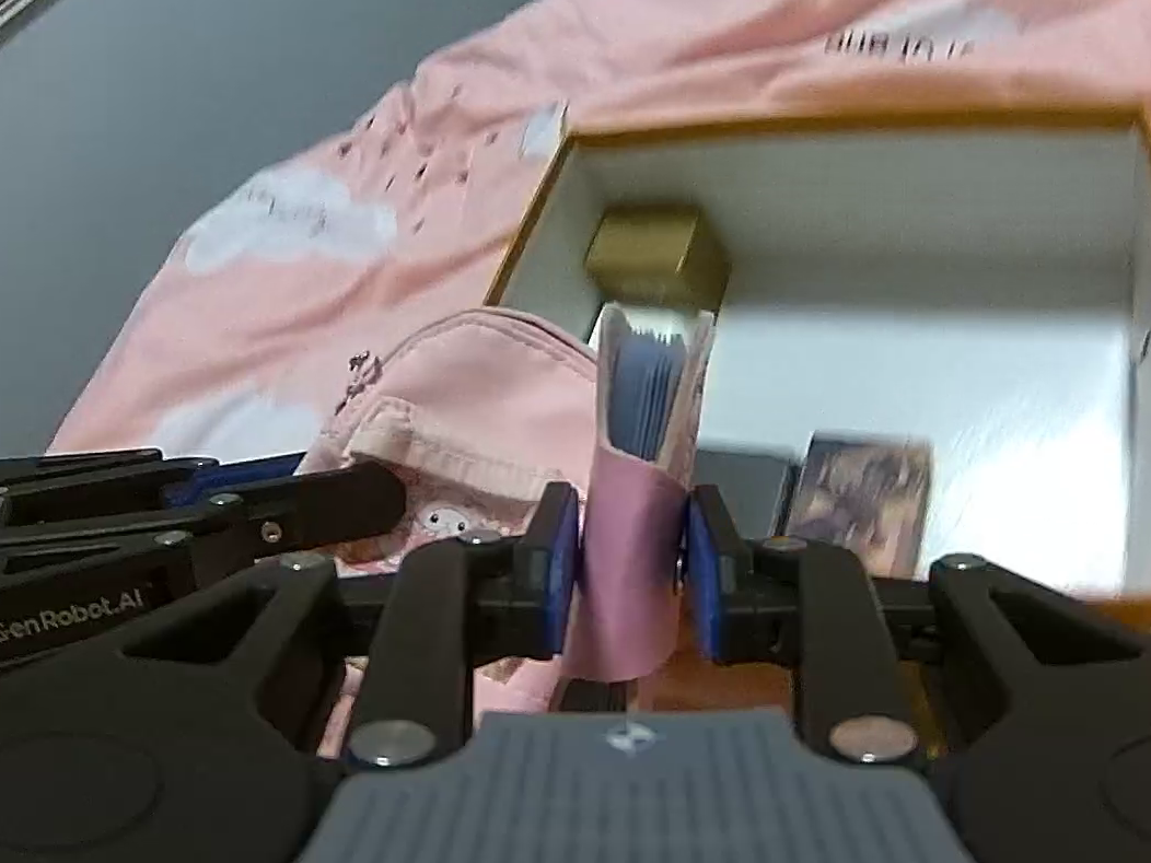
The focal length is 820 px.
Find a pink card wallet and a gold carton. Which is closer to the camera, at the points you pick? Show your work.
Pink card wallet: at (636, 513), depth ~ 13.2 cm
Gold carton: at (652, 251), depth ~ 44.9 cm
Compare the depths: 13.2 < 44.9
Closer to the camera: pink card wallet
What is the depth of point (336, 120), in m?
1.65
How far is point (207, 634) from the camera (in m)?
0.07
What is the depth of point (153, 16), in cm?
125.9
